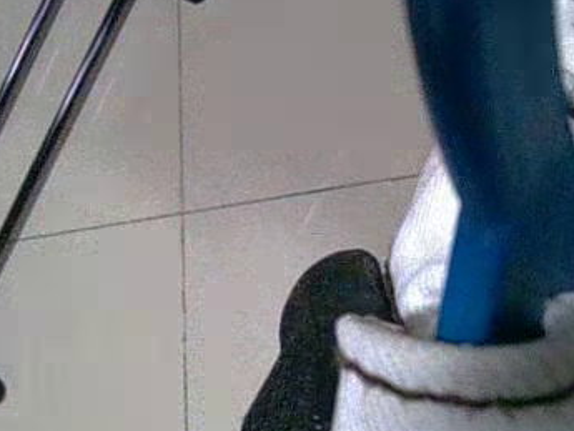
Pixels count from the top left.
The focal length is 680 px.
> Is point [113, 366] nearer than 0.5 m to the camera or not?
No.
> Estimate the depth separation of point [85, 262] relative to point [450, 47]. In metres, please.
~0.917 m.
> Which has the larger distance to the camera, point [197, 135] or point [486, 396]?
Point [197, 135].
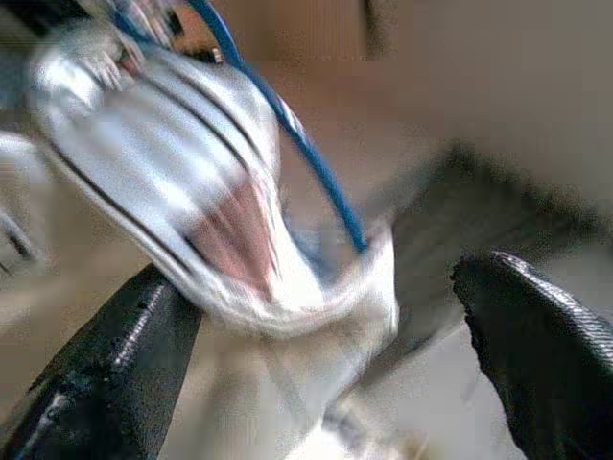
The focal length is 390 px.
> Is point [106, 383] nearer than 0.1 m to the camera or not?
Yes.
